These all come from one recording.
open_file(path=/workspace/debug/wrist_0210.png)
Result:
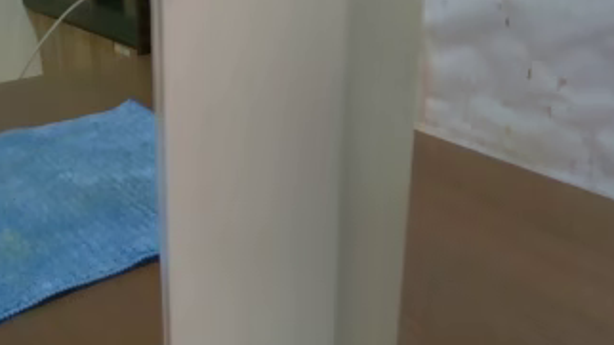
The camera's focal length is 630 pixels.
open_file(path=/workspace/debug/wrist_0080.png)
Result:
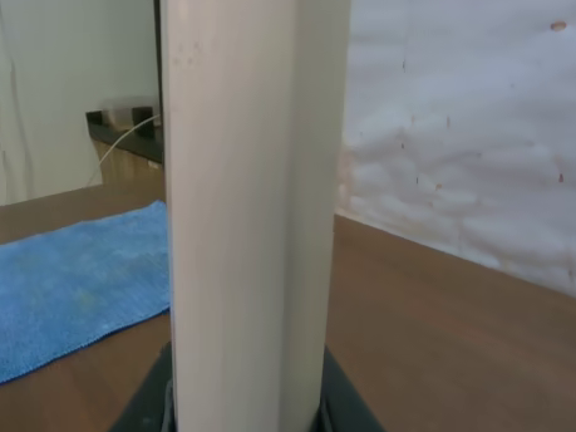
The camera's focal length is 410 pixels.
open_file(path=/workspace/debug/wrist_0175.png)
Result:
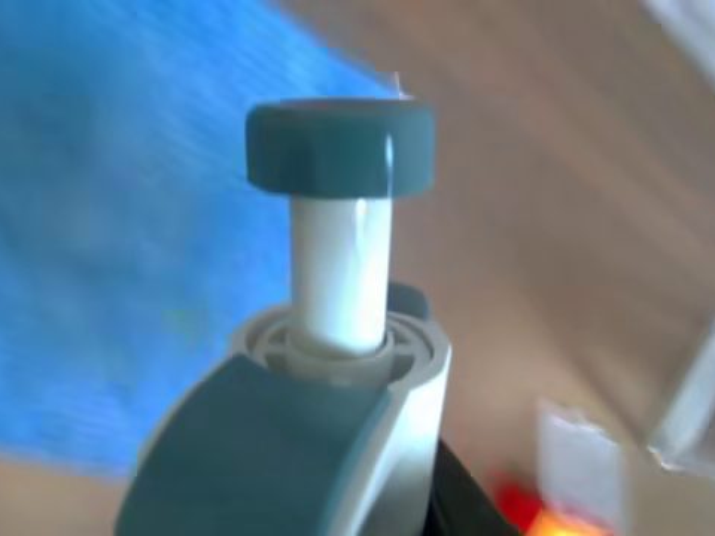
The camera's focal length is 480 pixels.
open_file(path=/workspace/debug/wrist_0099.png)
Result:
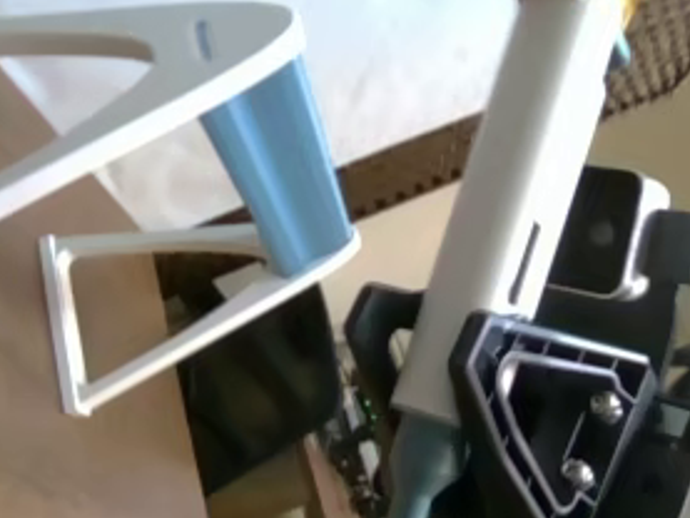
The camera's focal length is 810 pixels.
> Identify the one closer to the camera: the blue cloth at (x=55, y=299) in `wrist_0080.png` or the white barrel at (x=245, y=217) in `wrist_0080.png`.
the white barrel
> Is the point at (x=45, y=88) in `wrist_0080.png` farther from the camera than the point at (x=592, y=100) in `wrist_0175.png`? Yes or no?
yes
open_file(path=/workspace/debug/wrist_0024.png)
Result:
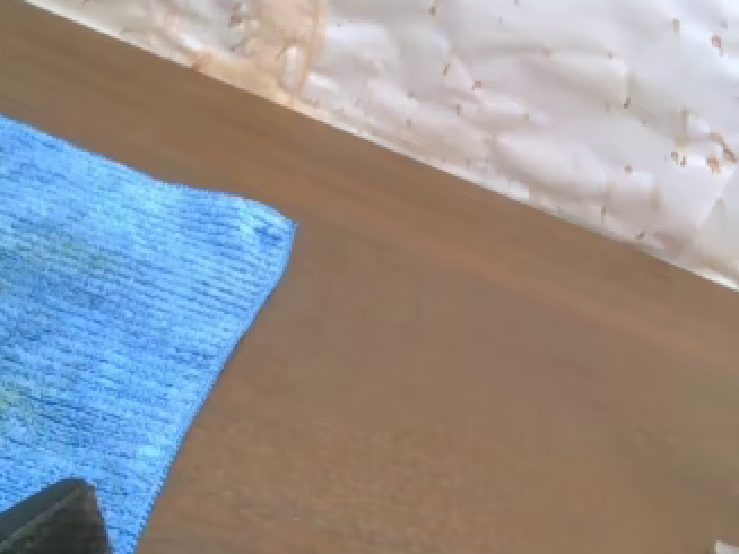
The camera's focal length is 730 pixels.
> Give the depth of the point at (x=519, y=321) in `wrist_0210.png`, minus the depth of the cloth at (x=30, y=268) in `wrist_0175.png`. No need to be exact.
0.10 metres
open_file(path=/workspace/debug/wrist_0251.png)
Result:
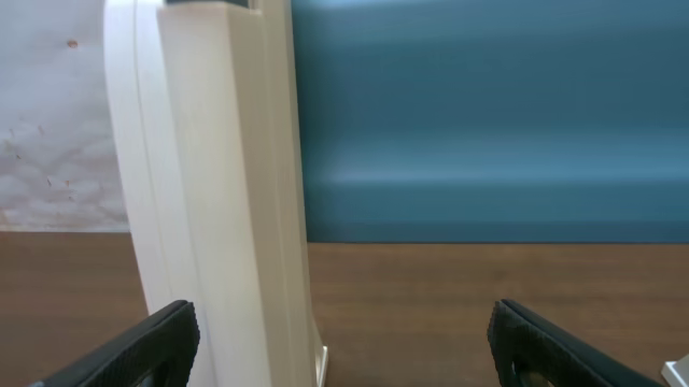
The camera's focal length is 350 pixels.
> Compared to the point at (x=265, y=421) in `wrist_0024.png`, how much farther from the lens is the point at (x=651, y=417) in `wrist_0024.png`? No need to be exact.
0.10 metres
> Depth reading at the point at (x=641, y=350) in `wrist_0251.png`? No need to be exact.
0.29 metres
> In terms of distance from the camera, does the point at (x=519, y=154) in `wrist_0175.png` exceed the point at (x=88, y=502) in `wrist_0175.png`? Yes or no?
yes
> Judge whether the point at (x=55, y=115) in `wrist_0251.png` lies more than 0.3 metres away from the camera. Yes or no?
yes
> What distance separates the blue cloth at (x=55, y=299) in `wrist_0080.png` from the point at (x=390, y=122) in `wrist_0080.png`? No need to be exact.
0.45 metres
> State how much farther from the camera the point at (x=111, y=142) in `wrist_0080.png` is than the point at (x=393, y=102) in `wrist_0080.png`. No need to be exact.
0.79 metres
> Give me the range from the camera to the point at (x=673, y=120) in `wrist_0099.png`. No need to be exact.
2.75 metres
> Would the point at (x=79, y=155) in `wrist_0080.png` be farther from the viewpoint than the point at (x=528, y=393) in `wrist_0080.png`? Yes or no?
yes
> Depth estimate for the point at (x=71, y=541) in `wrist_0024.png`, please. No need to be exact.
0.10 metres
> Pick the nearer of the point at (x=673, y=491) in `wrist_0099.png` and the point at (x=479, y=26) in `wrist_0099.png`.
the point at (x=673, y=491) in `wrist_0099.png`
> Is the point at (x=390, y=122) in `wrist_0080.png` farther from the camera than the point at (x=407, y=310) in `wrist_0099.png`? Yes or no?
yes
